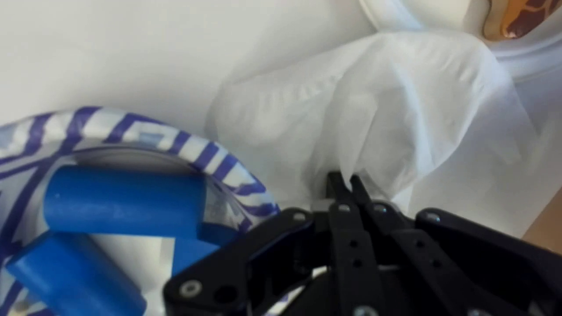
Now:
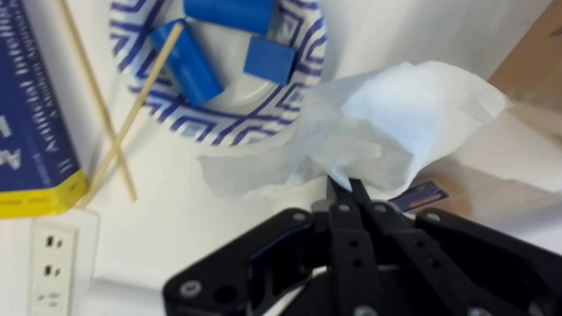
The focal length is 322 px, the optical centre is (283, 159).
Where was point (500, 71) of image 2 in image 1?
[544, 221]
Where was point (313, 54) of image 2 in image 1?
hidden
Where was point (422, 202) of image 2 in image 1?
out of view
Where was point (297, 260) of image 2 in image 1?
on the gripper
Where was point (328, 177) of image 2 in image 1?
moved
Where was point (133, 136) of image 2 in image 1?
out of view
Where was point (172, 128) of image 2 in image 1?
out of view
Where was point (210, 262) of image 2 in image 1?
on the gripper
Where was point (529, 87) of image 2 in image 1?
out of view
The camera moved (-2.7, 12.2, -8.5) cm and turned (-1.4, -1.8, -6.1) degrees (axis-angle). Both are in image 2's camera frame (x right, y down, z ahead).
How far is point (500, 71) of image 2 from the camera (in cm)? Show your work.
Same point in image 1: (544, 221)
Lens distortion: small
Without the rotation = (544, 221) rotated by (1.4, 1.8, 6.1) degrees = (552, 243)
Disparity in y = 243 - 71 = 172 px
Pixels from centre = 243 - 159 = 84 px
Depth = (focal length * move down - pixels from centre * move ahead) / disparity = (322 * 12.2 - 84 * (-8.5)) / 172 = (3928.4 - (-714)) / 172 = 4642.4 / 172 = 27.0 cm
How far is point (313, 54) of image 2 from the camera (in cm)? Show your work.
Same point in image 1: hidden, so can't triangulate
Depth ~ 23.0 cm
